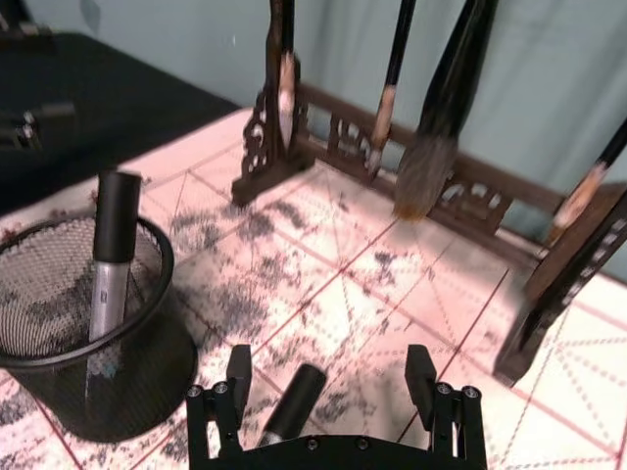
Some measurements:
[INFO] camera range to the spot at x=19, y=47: 274 millimetres
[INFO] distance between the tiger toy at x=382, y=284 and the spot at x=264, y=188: not in view
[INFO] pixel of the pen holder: x=49, y=294
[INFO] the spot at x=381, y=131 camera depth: 253 millimetres
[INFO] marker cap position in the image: x=292, y=402
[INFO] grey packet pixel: not in the image
